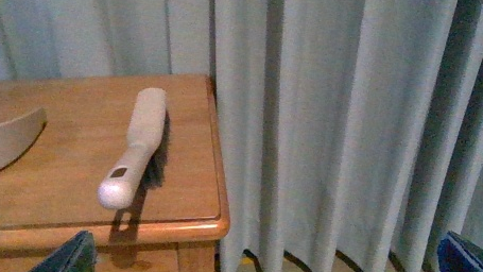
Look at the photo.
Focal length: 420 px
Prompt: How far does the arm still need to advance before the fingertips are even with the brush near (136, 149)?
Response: Roughly 270 mm ahead of the tips.

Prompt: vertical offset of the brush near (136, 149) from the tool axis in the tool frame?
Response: Move 127 mm down.

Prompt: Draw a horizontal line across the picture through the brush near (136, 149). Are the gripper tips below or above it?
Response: The gripper tips appear below the brush near (136, 149) in the picture.

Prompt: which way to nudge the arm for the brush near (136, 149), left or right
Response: Left!

